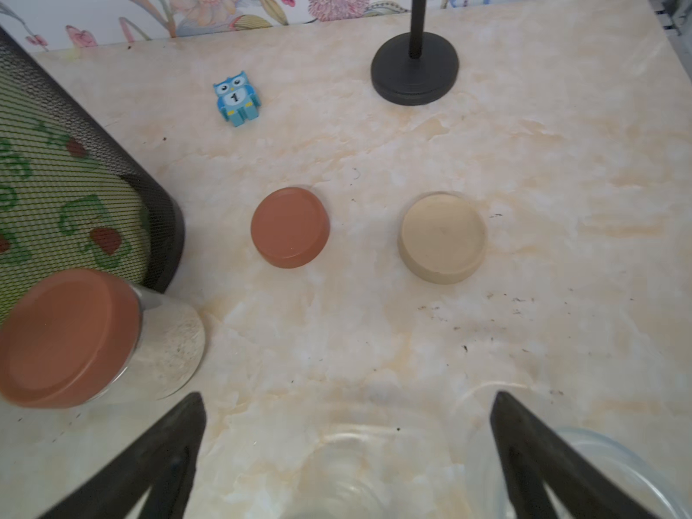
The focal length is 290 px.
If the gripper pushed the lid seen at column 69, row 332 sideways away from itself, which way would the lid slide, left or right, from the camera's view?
left
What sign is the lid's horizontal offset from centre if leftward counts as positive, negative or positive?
positive
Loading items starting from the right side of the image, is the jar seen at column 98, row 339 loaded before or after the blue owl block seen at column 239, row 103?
after
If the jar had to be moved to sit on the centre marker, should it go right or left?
right
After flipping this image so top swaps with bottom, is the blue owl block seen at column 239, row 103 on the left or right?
left
